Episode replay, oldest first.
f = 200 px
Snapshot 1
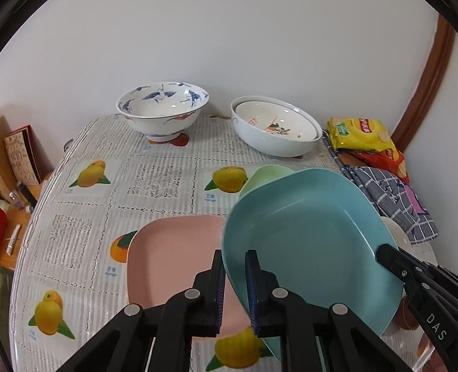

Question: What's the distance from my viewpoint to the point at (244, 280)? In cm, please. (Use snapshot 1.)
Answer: Around 11.4 cm.

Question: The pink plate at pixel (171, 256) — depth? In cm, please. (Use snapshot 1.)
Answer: Close to 21.4 cm.

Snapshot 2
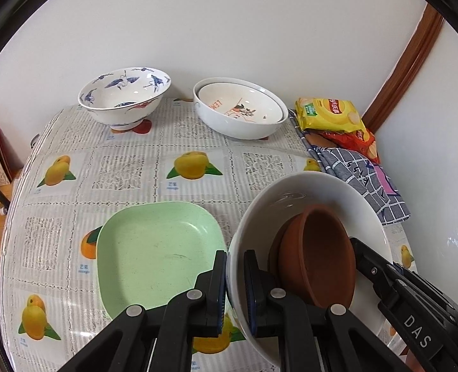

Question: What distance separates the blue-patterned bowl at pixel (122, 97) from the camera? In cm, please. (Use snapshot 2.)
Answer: The blue-patterned bowl at pixel (122, 97) sits about 35.4 cm away.

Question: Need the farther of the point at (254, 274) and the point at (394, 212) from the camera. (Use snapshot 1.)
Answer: The point at (394, 212) lies farther out.

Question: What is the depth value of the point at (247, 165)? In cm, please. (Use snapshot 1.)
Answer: About 35.2 cm from the camera.

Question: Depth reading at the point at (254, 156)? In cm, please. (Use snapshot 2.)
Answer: The camera is 35.1 cm from the point at (254, 156).

